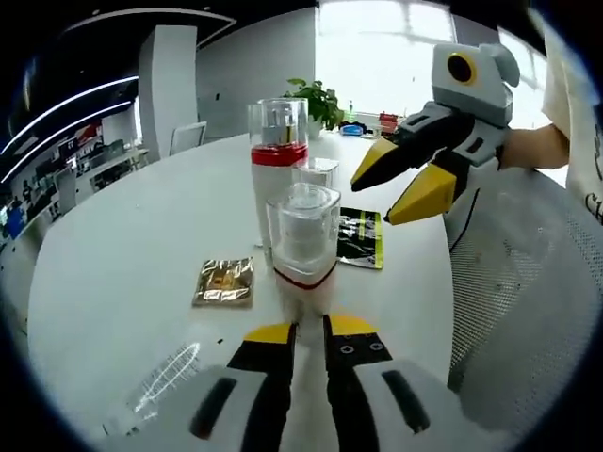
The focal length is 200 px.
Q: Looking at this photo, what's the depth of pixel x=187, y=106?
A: 2.114 metres
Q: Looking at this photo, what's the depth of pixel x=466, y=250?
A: 0.200 metres
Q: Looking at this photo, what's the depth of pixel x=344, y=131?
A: 1.174 metres
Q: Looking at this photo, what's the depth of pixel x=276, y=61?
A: 2.025 metres
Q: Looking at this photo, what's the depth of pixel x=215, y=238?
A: 0.258 metres
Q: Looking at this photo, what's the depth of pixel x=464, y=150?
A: 0.097 metres
